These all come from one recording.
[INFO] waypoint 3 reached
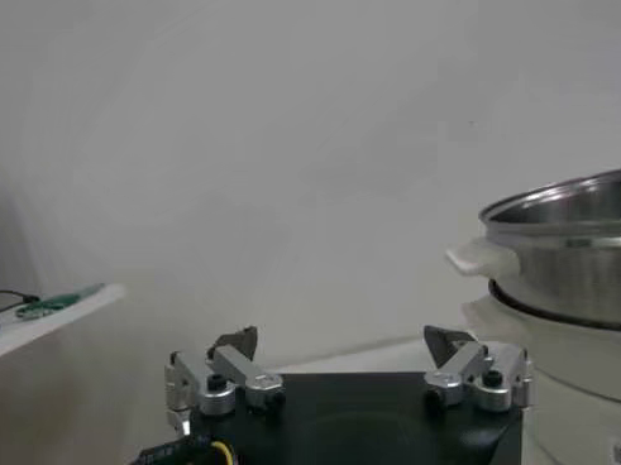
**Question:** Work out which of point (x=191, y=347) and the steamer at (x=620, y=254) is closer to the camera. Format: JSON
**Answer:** {"answer": "steamer at (x=620, y=254)"}

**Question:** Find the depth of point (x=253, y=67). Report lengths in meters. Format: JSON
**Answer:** {"answer_m": 0.663}

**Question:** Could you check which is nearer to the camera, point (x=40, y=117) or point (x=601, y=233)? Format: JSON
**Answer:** {"answer": "point (x=601, y=233)"}

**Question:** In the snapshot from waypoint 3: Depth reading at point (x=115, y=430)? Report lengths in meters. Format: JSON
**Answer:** {"answer_m": 0.771}

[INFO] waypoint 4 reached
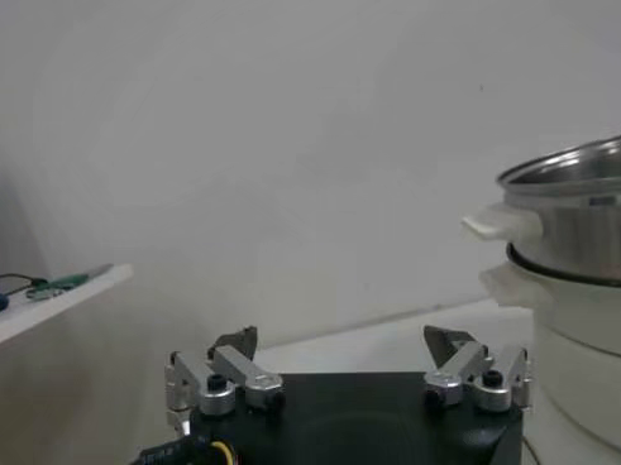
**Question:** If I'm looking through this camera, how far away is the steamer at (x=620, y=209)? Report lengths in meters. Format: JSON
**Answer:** {"answer_m": 0.251}

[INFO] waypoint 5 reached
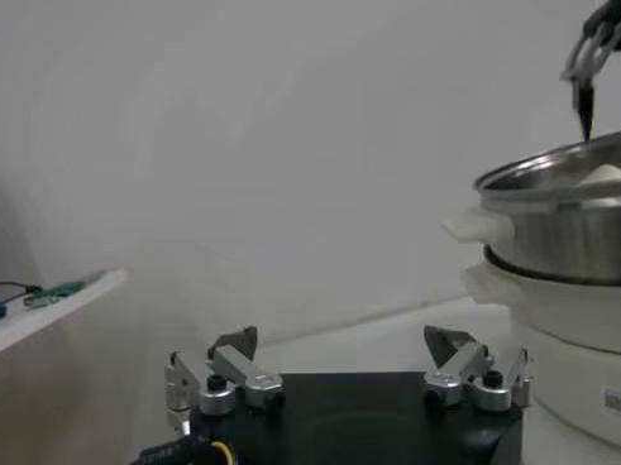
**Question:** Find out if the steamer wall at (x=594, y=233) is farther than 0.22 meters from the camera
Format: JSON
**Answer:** {"answer": true}

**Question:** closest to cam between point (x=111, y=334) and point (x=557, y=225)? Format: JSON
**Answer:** {"answer": "point (x=557, y=225)"}

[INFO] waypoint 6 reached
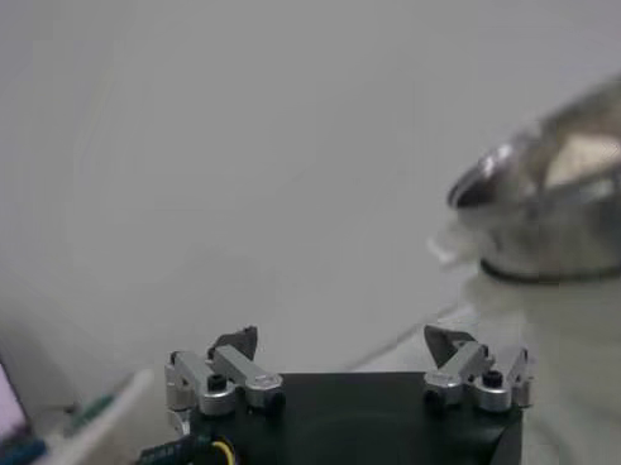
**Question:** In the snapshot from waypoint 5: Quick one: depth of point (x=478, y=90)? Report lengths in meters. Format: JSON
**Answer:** {"answer_m": 0.638}

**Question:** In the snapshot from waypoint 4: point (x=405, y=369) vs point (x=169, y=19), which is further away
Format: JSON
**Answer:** {"answer": "point (x=169, y=19)"}

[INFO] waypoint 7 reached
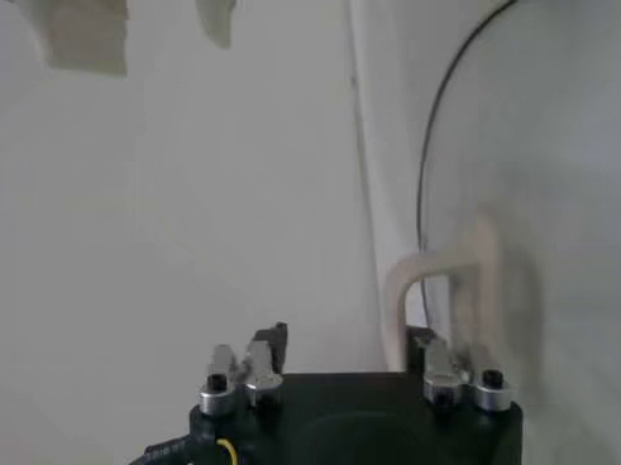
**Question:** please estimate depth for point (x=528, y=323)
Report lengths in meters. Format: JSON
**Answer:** {"answer_m": 0.200}

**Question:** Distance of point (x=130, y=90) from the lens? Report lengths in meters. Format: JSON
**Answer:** {"answer_m": 0.468}

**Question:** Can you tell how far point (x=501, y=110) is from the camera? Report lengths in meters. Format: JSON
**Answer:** {"answer_m": 0.194}

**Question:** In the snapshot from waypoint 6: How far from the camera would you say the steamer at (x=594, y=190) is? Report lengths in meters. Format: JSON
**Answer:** {"answer_m": 0.247}

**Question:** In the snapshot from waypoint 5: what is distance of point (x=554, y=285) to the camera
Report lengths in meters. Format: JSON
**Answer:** {"answer_m": 0.309}

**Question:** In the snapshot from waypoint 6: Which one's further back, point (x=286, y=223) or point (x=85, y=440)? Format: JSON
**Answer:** {"answer": "point (x=286, y=223)"}

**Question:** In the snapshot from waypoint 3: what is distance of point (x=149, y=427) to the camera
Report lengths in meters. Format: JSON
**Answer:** {"answer_m": 0.763}

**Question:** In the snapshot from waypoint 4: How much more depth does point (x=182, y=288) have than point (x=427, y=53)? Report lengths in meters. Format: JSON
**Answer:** {"answer_m": 0.112}

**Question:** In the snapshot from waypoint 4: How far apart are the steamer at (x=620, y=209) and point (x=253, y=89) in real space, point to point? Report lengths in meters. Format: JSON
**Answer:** {"answer_m": 0.536}

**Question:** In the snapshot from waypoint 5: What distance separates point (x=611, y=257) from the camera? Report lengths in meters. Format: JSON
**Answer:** {"answer_m": 0.271}

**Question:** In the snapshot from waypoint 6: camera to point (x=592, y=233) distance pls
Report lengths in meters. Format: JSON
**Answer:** {"answer_m": 0.261}

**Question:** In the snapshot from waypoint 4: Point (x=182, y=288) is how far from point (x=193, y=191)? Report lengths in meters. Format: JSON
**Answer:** {"answer_m": 0.171}

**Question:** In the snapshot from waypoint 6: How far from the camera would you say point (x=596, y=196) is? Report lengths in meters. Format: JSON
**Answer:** {"answer_m": 0.248}

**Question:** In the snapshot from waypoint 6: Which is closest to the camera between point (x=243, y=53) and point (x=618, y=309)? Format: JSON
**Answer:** {"answer": "point (x=618, y=309)"}

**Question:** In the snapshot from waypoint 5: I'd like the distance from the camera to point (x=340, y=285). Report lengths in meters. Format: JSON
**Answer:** {"answer_m": 0.715}

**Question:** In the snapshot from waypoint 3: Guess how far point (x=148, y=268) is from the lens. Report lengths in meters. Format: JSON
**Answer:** {"answer_m": 0.728}

